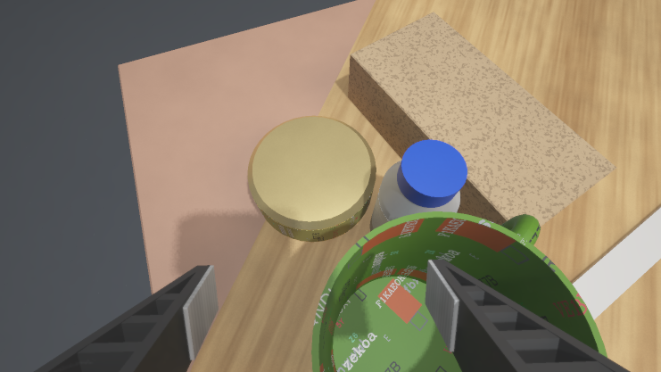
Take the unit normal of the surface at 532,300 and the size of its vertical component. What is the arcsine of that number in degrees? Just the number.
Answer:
2
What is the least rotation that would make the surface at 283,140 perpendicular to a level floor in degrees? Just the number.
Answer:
90
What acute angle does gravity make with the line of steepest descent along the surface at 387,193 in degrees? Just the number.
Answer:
24
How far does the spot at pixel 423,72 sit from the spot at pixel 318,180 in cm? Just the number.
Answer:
11
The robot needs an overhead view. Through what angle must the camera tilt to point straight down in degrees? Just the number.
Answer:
25
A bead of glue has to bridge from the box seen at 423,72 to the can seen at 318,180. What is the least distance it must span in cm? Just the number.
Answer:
3
